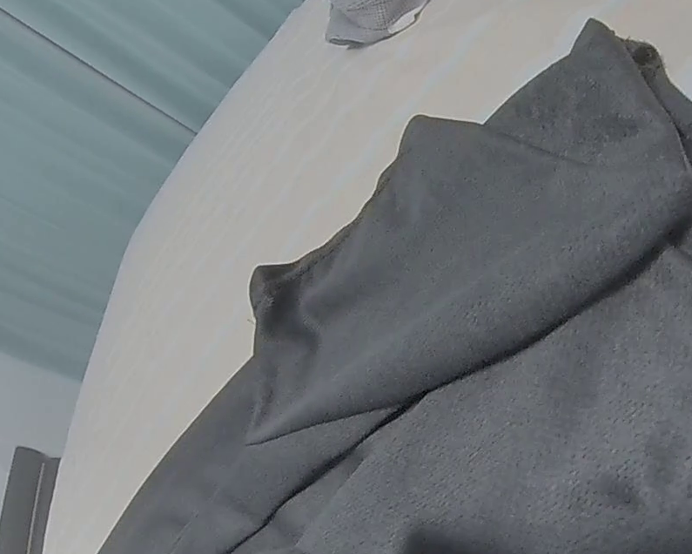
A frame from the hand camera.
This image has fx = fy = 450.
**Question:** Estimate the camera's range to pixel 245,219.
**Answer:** 40.6 centimetres

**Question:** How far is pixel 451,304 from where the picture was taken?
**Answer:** 14.6 centimetres

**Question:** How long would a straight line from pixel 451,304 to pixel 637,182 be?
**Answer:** 7.0 centimetres

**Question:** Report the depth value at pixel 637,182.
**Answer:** 10.5 centimetres

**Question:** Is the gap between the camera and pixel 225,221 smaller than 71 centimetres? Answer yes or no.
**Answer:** Yes

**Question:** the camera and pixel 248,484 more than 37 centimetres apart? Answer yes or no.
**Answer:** No

